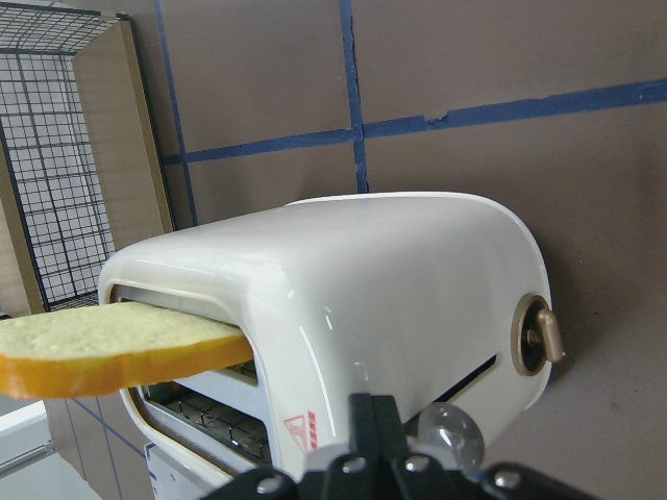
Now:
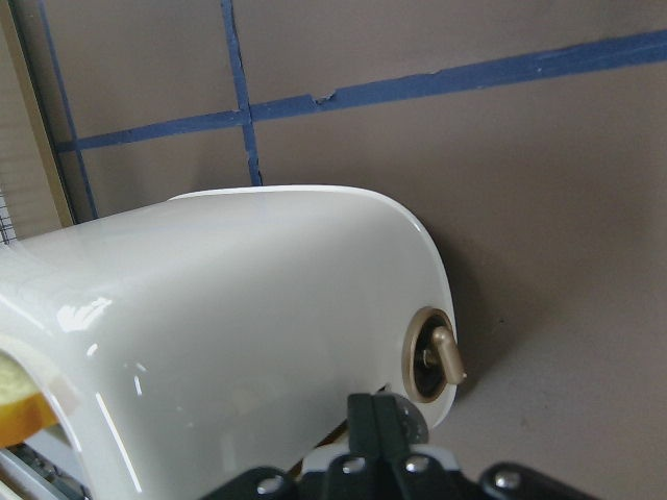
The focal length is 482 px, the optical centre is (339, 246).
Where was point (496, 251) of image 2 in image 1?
[593, 251]
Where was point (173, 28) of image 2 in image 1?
[294, 58]
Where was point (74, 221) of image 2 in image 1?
[174, 225]
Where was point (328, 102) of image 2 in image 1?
[440, 122]
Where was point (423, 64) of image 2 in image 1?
[533, 90]
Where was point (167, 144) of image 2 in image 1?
[276, 157]
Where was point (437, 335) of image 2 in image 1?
[541, 316]
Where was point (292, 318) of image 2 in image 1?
[439, 289]
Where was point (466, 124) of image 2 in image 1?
[570, 141]
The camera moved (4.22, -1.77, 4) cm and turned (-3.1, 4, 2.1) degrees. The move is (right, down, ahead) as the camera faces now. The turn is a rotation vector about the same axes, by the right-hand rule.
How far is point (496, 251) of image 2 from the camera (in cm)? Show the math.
In image 1: (593, 251)
Lens distortion: small
Without the rotation = (593, 251) rotated by (3.1, -4, -2.1) degrees = (551, 217)
Parallax in x = 551 - 496 = 55 px
Pixels from centre = 551 - 339 = 212 px
Depth = (focal length * move right - pixels from centre * move ahead) / parallax = (482 * 4.22 - 212 * 4) / 55 = (2034.04 - 848) / 55 = 1186.04 / 55 = 21.6 cm
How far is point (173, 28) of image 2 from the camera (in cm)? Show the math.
In image 1: (294, 58)
Lens distortion: small
Without the rotation = (294, 58) rotated by (3.1, -4, -2.1) degrees = (251, 28)
Parallax in x = 251 - 173 = 78 px
Pixels from centre = 251 - 339 = -88 px
Depth = (focal length * move right - pixels from centre * move ahead) / parallax = (482 * 4.22 - (-88) * 4) / 78 = (2034.04 - (-352)) / 78 = 2386.04 / 78 = 30.6 cm
